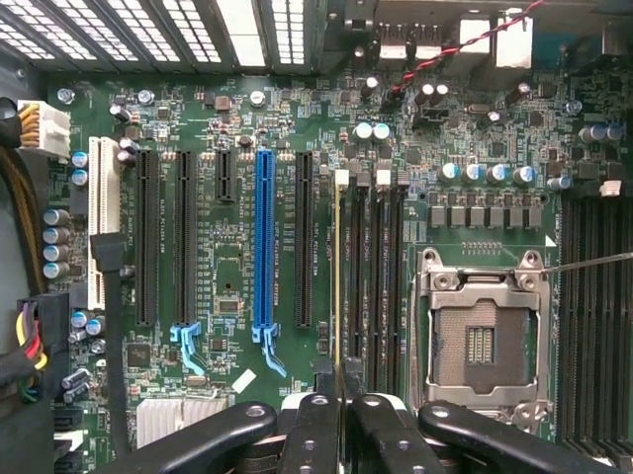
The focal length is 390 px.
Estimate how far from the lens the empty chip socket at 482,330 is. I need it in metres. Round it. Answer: It's about 0.21 metres away.
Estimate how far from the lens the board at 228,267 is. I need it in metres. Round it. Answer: It's about 0.21 metres away.
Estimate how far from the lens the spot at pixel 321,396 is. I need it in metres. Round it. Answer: It's about 0.11 metres away.
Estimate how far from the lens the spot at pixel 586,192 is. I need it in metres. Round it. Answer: It's about 0.19 metres away.
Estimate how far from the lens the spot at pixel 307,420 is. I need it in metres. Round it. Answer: It's about 0.10 metres away.
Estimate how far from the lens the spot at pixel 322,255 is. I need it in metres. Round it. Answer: It's about 0.21 metres away.
